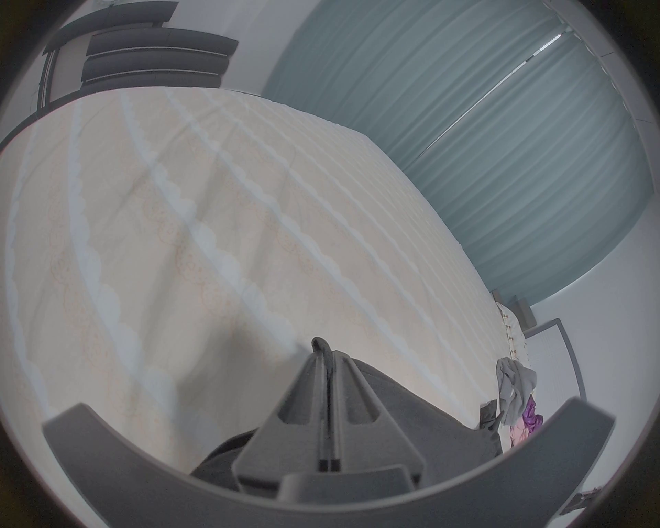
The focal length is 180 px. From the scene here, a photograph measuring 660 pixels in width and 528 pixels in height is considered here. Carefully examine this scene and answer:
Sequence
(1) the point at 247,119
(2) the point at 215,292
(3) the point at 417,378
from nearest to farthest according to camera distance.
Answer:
(2) the point at 215,292, (3) the point at 417,378, (1) the point at 247,119

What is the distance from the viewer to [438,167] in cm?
107.6

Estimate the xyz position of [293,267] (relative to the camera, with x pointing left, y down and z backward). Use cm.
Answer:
(3.0, 0.3, -14.8)

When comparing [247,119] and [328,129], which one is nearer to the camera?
[247,119]

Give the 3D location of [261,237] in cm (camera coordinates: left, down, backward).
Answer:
(5.7, -2.2, -14.2)

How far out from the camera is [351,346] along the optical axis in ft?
0.469

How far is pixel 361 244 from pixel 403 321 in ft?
0.362

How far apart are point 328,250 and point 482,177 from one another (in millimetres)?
1459

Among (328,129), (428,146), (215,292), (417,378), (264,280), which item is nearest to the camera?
(215,292)

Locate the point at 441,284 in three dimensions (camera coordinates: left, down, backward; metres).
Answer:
(-0.241, 0.044, -0.348)

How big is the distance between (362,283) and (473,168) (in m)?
1.423

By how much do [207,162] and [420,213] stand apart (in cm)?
62.5

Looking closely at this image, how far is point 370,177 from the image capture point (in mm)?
426

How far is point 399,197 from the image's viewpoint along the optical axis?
0.508 meters

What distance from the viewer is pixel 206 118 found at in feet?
0.584

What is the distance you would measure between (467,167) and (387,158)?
664 millimetres

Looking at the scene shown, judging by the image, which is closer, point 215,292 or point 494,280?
point 215,292

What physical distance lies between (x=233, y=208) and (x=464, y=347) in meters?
0.439

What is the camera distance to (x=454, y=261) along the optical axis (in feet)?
1.853

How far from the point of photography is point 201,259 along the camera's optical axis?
0.104 meters

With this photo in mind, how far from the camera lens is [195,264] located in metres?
0.100

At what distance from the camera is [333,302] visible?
15.5 centimetres

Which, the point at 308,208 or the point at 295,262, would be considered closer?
the point at 295,262
